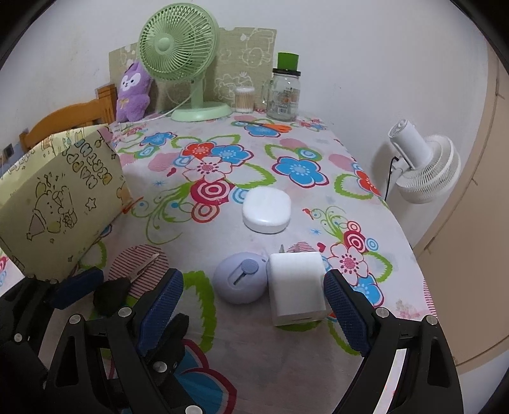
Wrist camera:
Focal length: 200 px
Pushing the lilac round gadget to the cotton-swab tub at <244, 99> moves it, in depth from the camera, farther
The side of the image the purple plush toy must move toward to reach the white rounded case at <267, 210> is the right.
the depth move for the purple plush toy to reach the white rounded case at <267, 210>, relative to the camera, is closer
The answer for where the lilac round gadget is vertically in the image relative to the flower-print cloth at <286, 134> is down.
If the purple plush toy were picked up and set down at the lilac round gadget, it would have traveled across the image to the right.
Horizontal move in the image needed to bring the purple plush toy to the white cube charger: right.
